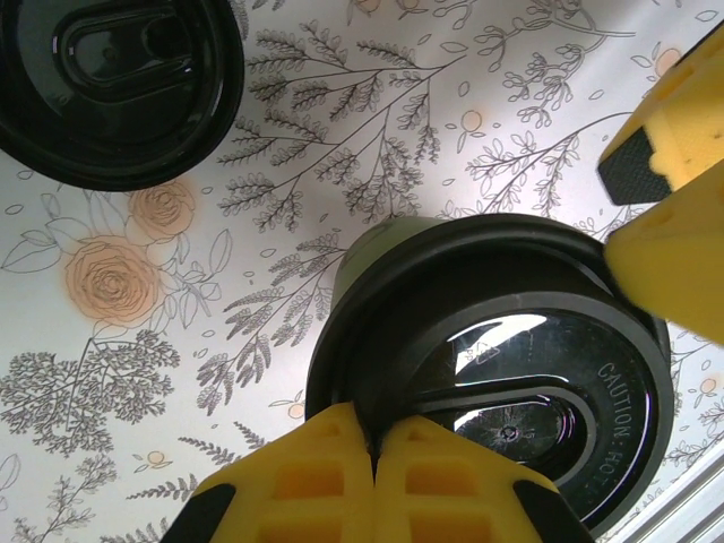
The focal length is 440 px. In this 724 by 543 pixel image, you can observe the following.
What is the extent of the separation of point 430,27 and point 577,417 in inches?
6.29

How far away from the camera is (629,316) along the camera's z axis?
0.09m

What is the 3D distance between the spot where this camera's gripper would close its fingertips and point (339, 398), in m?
0.01

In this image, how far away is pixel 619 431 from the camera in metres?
0.10

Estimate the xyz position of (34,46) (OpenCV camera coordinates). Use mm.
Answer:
(-110, -75, 145)

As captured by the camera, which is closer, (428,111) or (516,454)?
(516,454)

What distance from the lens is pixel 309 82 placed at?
182mm

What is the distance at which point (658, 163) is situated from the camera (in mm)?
121

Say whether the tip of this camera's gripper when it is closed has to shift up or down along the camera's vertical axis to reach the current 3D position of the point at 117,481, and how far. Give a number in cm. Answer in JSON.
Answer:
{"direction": "down", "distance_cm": 7.1}

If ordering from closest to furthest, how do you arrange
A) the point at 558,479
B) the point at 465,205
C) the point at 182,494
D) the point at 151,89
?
the point at 558,479
the point at 151,89
the point at 465,205
the point at 182,494

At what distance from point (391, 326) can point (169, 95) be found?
13.1cm

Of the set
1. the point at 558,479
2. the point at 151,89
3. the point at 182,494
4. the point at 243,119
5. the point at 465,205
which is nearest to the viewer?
the point at 558,479

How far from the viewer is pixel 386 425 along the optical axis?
0.08 metres

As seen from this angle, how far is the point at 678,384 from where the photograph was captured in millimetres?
242

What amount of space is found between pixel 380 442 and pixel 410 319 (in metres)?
0.02

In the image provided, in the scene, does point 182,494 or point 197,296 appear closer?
point 197,296

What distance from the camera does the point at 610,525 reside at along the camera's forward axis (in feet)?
0.36

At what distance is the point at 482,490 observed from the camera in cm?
6.3

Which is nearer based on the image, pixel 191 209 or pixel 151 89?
pixel 151 89

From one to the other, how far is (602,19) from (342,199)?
13.7cm

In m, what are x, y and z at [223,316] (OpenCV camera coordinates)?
(-0.066, 0.020, 0.203)

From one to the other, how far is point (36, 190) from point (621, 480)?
0.23 meters

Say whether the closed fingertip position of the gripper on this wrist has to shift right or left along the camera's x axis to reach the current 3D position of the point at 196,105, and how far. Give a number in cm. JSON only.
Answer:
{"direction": "left", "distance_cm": 6.3}

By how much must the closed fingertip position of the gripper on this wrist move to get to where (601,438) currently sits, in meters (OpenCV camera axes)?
(0.053, 0.004, 0.008)

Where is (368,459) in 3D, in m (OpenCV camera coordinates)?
(0.000, 0.030, 0.070)

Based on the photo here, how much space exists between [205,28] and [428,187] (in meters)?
0.11

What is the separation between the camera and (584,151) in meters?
0.20
